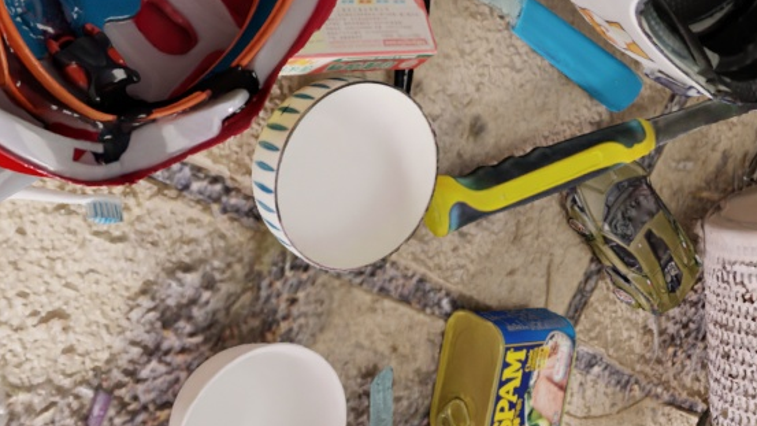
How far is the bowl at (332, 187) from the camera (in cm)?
76.2
